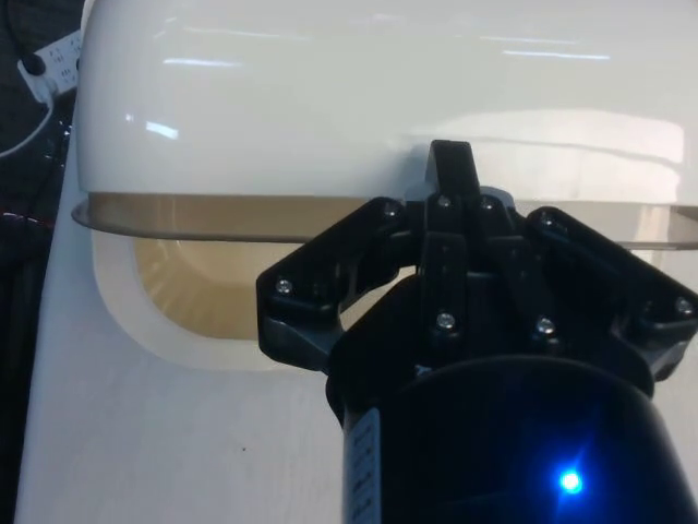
Prompt: Which is nearer in depth, the spot at pixel x=352, y=71 or the spot at pixel x=263, y=427? Answer in a sentence.
Response: Of the spot at pixel x=352, y=71 and the spot at pixel x=263, y=427, the camera is closer to the spot at pixel x=352, y=71.

Prompt: How much distance separates the camera from the spot at pixel x=41, y=170? Answer in a sentence.
Response: Relative to the camera, the spot at pixel x=41, y=170 sits at a depth of 127.8 cm.

Prompt: Find out if the spot at pixel x=58, y=325 is farther than 28 cm from the camera
Response: Yes.

Prompt: Which of the spot at pixel x=309, y=181 and the spot at pixel x=0, y=286 is at the front, depth-wise? Answer in a sentence.
Response: Of the spot at pixel x=309, y=181 and the spot at pixel x=0, y=286, the lower depth value goes to the spot at pixel x=309, y=181.

